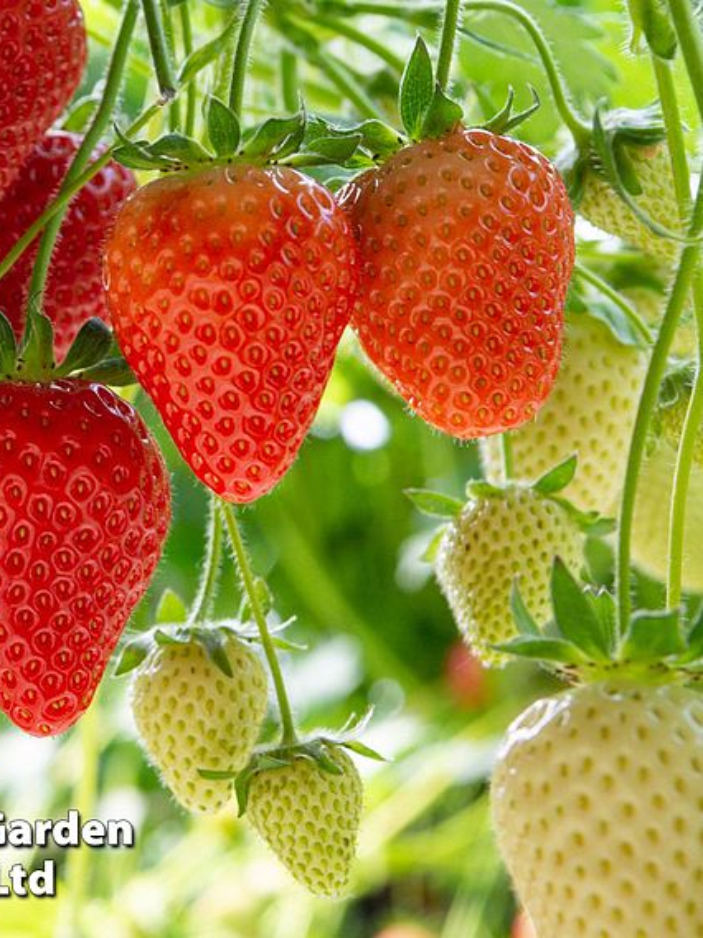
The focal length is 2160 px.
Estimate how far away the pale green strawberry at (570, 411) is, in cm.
38.4
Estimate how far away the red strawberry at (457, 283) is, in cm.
27.7
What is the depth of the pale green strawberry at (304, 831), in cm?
32.3
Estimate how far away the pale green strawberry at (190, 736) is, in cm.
34.0
